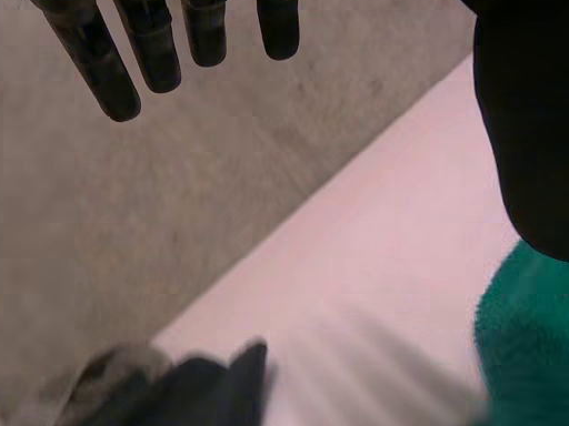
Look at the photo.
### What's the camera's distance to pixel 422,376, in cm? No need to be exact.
About 29 centimetres from the camera.

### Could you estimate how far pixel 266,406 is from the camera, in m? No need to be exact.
0.37 metres or so.

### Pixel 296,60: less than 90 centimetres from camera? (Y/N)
Y

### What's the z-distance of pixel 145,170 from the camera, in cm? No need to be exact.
Roughly 65 centimetres.

